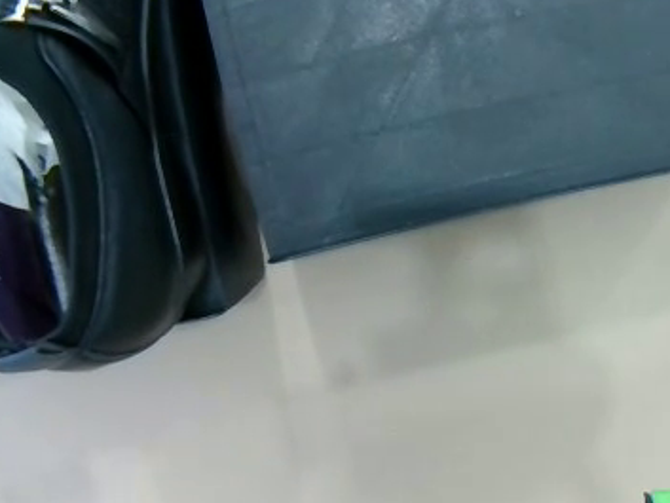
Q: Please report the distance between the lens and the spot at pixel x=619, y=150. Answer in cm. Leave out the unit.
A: 26.7
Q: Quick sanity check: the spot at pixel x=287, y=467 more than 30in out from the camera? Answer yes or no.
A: No
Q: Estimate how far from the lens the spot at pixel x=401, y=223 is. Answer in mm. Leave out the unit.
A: 284
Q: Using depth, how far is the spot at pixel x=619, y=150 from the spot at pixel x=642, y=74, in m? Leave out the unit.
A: 0.034
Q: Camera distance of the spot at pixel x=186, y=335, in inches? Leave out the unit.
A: 14.4
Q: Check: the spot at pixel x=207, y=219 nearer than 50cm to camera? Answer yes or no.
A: Yes
